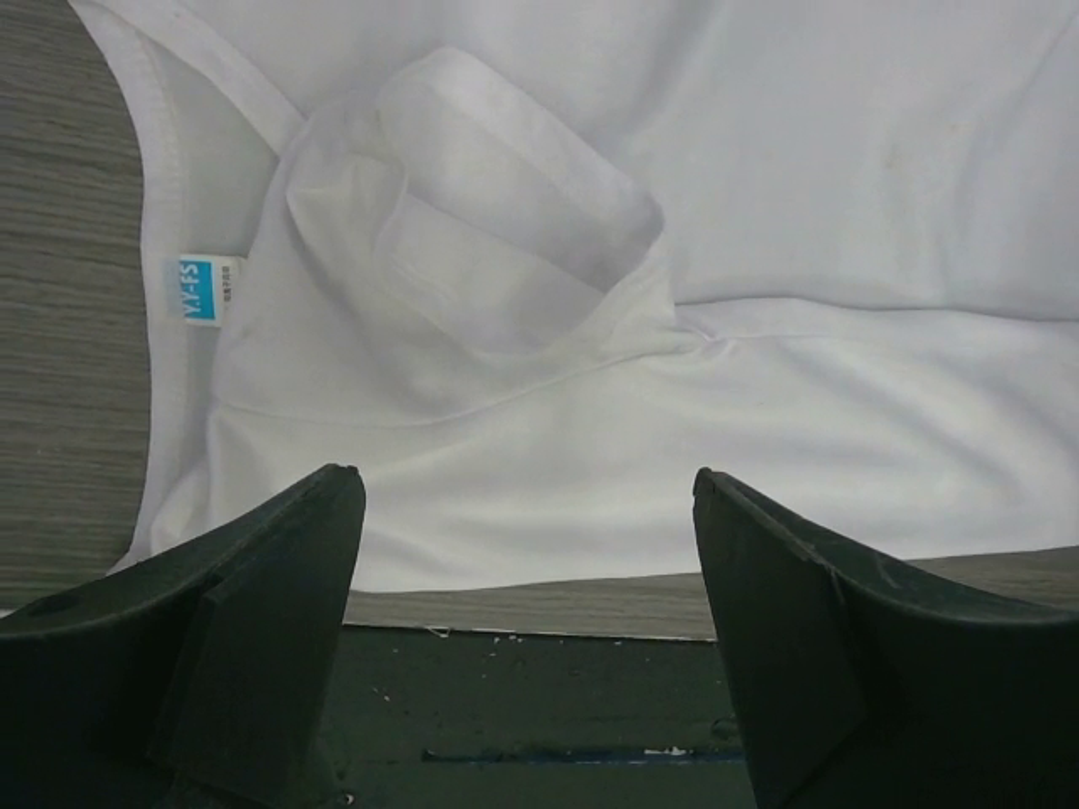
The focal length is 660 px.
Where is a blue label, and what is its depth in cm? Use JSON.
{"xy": [196, 273], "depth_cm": 22.1}
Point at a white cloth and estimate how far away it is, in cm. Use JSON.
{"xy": [590, 251], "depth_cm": 25.1}
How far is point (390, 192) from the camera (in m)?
0.23
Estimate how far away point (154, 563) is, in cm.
9.2
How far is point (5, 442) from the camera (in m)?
0.23
